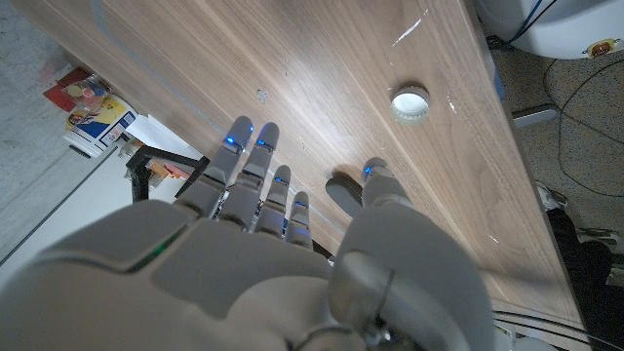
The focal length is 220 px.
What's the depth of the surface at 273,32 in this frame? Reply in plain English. It's roughly 24.9 centimetres from the lens.
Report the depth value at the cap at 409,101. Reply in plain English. It's about 22.4 centimetres away.
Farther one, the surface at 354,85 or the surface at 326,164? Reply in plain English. The surface at 326,164 is farther.
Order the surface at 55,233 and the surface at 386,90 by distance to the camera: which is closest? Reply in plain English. The surface at 386,90, it seems.
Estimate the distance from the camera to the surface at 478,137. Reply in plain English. Estimated at 23.5 centimetres.
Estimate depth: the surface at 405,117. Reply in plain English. I'd say 24.0 centimetres.
